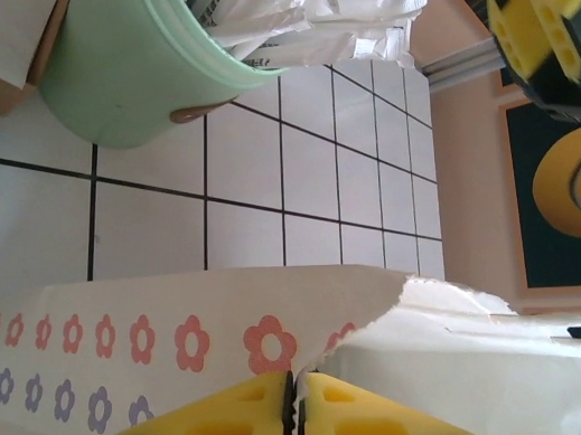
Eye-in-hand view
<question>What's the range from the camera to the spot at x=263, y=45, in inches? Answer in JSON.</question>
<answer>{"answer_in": 8.7}</answer>
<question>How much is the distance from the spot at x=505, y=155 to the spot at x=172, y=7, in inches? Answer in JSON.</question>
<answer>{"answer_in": 27.6}</answer>
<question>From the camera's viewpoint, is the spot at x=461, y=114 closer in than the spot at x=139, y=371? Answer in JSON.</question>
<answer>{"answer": false}</answer>
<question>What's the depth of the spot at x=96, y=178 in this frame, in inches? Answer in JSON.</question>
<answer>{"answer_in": 12.6}</answer>
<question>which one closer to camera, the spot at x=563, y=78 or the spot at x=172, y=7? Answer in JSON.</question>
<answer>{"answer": "spot at x=172, y=7"}</answer>
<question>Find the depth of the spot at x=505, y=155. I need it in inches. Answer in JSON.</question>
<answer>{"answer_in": 30.0}</answer>
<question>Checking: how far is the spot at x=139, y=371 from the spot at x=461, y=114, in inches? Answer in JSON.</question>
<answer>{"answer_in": 31.7}</answer>
